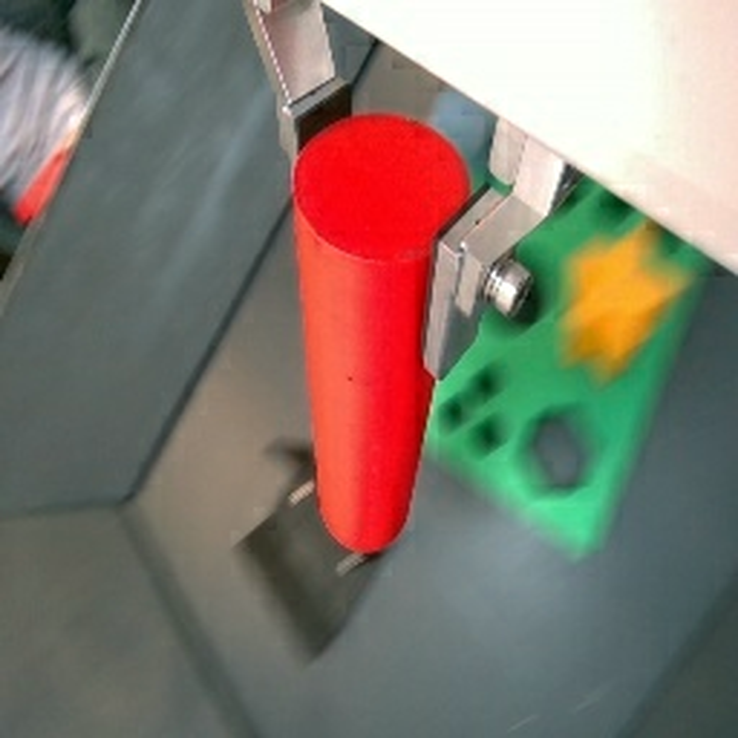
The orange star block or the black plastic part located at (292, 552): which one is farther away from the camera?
the black plastic part
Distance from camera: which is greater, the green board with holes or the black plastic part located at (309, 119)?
the green board with holes
